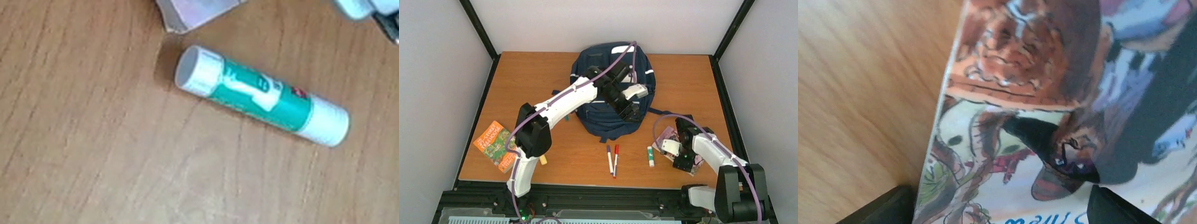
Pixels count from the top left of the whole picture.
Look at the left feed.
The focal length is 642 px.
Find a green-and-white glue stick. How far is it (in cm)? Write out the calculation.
Location: (262, 93)
Edge pixels: (255, 118), (271, 78)
Size in pixels = sqrt((271 - 255)^2 + (118 - 78)^2) = 43 px
Actual size ≈ 1.8 cm
Depth = focal length * actual size / size in pixels = 642 * 1.8 / 43 = 26.9 cm
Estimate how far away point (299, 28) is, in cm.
31.3
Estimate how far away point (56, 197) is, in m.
0.249
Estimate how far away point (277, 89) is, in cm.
27.9
